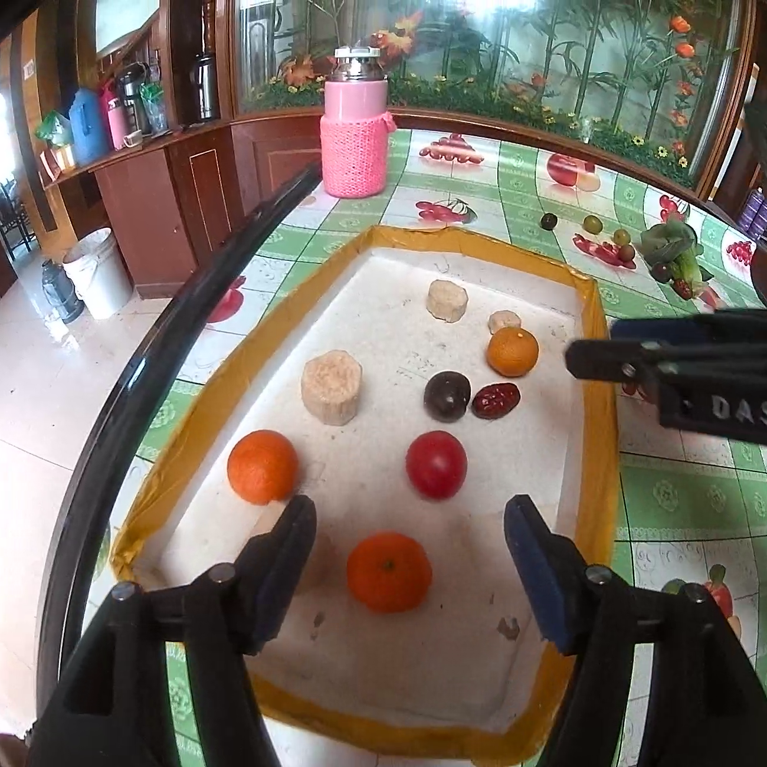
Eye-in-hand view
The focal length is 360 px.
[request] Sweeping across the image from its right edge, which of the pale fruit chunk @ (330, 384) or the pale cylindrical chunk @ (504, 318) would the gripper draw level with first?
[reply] The pale cylindrical chunk
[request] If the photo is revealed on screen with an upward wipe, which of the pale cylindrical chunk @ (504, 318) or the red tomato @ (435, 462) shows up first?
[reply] The red tomato
